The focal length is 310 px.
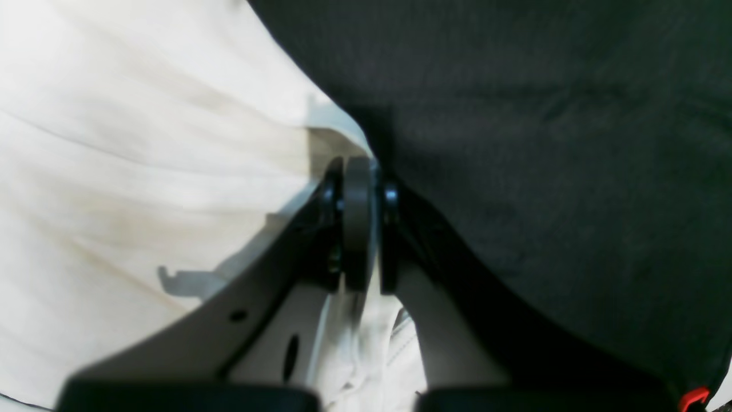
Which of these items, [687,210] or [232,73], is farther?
[687,210]

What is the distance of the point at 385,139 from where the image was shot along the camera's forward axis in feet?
0.472

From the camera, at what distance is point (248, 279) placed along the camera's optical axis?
69 mm

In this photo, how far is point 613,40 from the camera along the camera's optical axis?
139 millimetres

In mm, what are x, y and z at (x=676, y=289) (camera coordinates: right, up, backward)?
(202, -54, -202)

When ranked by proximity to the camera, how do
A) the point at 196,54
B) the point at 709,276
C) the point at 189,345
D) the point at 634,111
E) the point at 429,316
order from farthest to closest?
the point at 709,276, the point at 634,111, the point at 196,54, the point at 429,316, the point at 189,345

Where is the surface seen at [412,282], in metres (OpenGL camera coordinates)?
(0.012, -0.020, -0.084)

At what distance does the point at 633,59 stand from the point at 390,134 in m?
0.118

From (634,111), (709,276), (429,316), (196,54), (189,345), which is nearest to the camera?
(189,345)

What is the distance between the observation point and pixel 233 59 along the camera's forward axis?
0.125 m

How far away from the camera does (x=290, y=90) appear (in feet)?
0.430

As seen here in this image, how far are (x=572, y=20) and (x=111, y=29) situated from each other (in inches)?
7.34

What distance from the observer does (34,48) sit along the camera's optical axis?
11.6cm

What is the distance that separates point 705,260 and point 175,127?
12.20 inches

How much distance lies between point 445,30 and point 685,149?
0.482 feet

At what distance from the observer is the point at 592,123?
0.152m

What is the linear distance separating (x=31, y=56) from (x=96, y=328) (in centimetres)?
13.1

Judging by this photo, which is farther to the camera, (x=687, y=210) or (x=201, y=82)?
(x=687, y=210)

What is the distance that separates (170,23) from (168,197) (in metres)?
0.071

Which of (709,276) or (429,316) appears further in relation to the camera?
(709,276)

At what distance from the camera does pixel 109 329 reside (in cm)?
16.4

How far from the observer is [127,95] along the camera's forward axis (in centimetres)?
12.5

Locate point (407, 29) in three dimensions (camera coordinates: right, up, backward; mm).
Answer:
(16, 73, -128)
